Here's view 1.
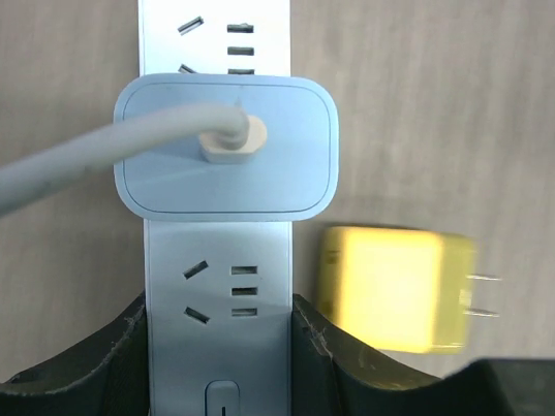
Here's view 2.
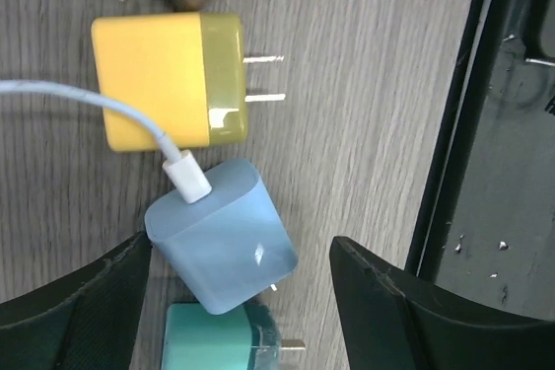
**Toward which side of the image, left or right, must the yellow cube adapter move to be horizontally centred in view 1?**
Left

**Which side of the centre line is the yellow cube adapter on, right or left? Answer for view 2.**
Left

